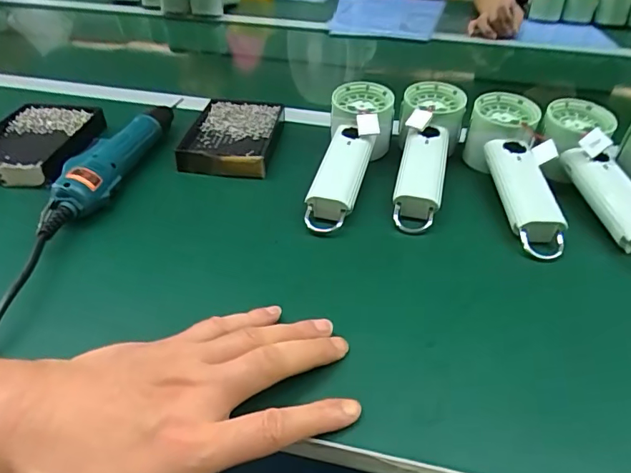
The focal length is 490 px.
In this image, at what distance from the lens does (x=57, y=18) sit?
1.68 meters

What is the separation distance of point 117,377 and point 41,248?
17.0 cm

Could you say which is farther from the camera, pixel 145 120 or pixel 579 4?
pixel 579 4

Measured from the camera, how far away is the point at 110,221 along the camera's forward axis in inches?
17.47

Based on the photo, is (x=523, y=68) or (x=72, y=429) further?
(x=523, y=68)

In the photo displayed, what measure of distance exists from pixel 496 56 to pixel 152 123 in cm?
72.2

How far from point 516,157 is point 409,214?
0.12 m

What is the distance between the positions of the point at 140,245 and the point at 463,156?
0.34m

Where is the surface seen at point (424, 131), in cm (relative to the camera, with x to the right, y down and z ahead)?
(10.7, -10.3, 47.8)

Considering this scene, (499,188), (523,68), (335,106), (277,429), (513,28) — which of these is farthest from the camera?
(523,68)

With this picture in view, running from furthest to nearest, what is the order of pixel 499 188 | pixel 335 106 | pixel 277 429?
pixel 335 106 → pixel 499 188 → pixel 277 429

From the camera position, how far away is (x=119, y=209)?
449 mm

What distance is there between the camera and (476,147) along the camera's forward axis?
494 mm

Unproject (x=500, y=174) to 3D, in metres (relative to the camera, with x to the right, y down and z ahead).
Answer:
(0.171, -0.057, 0.452)

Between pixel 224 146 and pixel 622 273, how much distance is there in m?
0.39

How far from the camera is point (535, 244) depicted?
40.7 centimetres

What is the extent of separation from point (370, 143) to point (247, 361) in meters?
0.29

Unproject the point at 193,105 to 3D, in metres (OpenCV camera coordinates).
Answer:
(-0.160, -0.173, 0.641)

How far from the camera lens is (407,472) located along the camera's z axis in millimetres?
258

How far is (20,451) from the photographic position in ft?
0.73

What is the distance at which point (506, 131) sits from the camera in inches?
18.58

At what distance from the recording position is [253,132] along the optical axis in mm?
538

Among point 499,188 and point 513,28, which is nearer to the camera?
point 499,188
